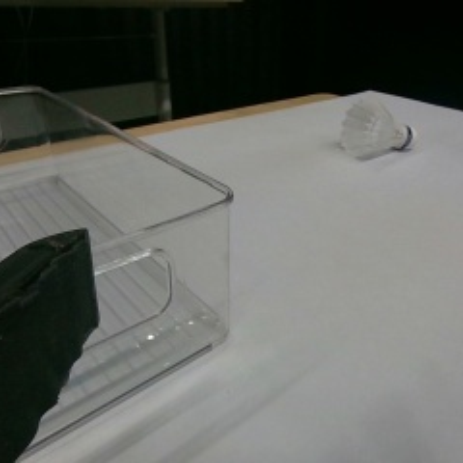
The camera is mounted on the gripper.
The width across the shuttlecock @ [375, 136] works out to 2.4 inches.
